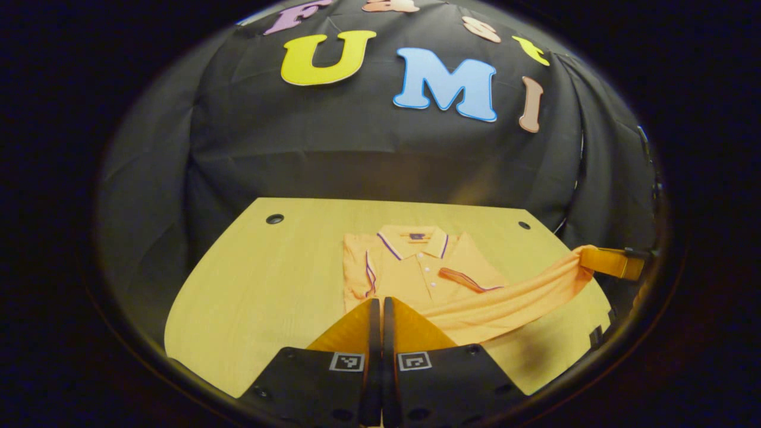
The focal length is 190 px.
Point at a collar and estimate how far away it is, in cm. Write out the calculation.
Pixel: (392, 233)
Opposite edges: (383, 242), (447, 243)
Apparent size = sqrt((447 - 383)^2 + (243 - 242)^2) = 64 px
Physical size: about 16.1 cm
Distance = focal length * physical size / apparent size = 190 * 16.1 / 64 = 47.8 cm
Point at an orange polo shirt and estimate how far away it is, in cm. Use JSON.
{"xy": [418, 265], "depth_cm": 39.3}
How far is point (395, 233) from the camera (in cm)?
48.7
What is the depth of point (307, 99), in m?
0.49
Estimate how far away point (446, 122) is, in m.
0.54
